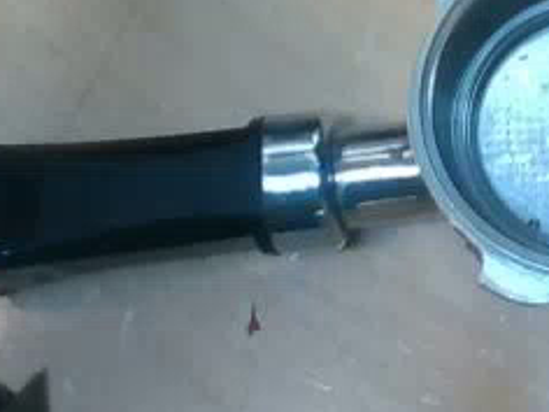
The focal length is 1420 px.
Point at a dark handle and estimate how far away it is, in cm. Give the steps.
Location: (19, 212)
Edge pixels: (76, 145), (85, 263)
Apparent size = √((85 − 76)² + (263 − 145)²) = 118 px
True size ≈ 2.2 cm
Distance = focal length × true size / apparent size = 1420 × 2.2 / 118 = 26.5 cm
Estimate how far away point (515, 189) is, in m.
0.24
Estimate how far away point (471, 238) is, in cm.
22.5
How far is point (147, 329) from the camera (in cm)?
28.0
